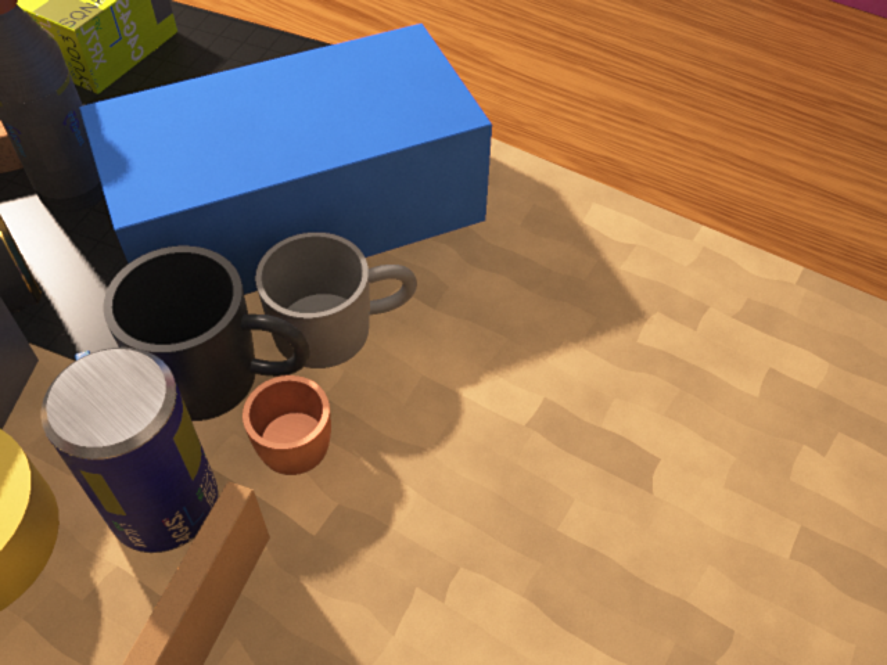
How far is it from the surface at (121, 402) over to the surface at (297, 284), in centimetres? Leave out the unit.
20.3
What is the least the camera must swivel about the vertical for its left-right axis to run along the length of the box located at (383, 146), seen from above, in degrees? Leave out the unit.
23
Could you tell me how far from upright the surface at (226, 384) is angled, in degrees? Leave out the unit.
4
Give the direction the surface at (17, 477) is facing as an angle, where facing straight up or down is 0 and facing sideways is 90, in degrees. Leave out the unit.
0
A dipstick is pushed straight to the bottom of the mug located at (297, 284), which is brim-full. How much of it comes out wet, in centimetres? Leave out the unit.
5.8
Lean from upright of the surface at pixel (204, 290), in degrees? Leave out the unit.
3
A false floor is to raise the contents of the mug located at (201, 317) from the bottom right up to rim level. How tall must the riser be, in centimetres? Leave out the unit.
8.2
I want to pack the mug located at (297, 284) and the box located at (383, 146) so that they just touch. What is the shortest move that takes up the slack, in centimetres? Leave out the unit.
1.2
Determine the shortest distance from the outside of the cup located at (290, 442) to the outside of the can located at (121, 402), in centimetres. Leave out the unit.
2.7
